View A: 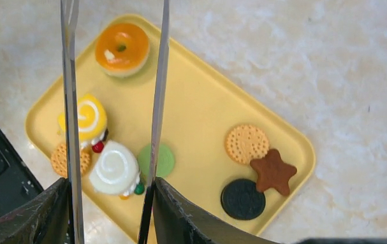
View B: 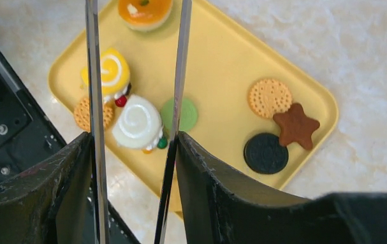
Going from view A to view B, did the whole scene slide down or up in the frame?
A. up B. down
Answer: A
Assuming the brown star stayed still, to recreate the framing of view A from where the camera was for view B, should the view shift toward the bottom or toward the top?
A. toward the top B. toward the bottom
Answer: A
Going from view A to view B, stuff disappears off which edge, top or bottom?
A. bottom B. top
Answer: B
